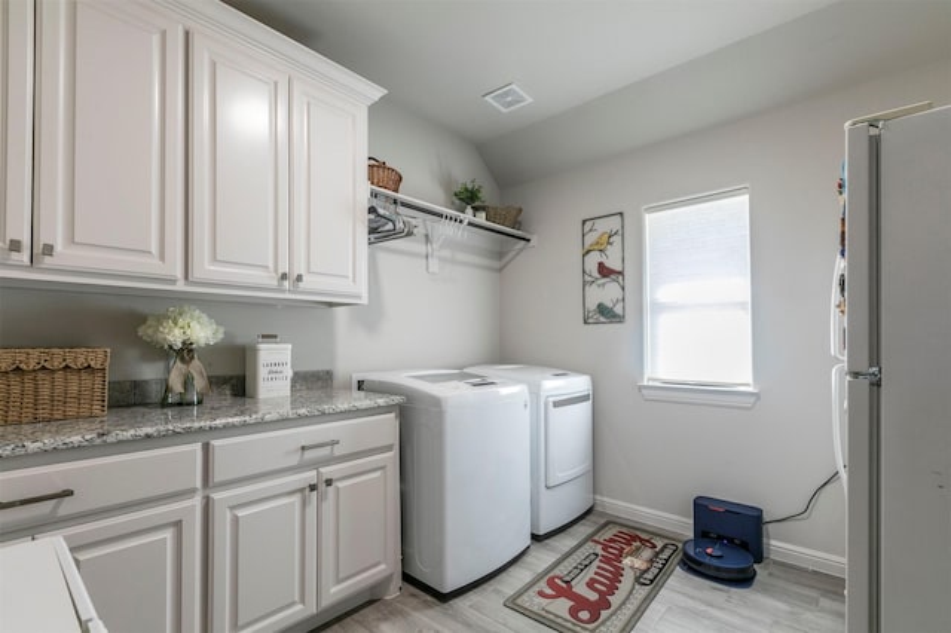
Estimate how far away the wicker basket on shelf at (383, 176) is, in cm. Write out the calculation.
Endpoints: (367, 167), (403, 179)
True size ≈ 19.9 cm
Size in the image = √((403 − 367)² + (179 − 167)²) = 38 px
Focal length ≈ 440 px
Distance from the camera = focal length × true size ÷ size in the image = 440 × 19.9 ÷ 38 = 230.4 cm
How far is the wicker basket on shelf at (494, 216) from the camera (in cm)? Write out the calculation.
Endpoints: (471, 209), (522, 213)
True size ≈ 36.9 cm
Size in the image = √((522 − 471)² + (213 − 209)²) = 51 px
Distance from the camera = focal length × true size ÷ size in the image = 440 × 36.9 ÷ 51 = 318.4 cm
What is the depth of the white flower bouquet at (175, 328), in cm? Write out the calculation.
Endpoints: (137, 334), (223, 327)
True size ≈ 32.8 cm
Size in the image = √((223 − 137)² + (334 − 327)²) = 86 px
Distance from the camera = focal length × true size ÷ size in the image = 440 × 32.8 ÷ 86 = 167.8 cm
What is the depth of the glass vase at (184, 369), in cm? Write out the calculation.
Endpoints: (184, 349), (184, 405)
True size ≈ 22.1 cm
Size in the image = 405 − 349 = 56 px
Distance from the camera = focal length × true size ÷ size in the image = 440 × 22.1 ÷ 56 = 173.6 cm
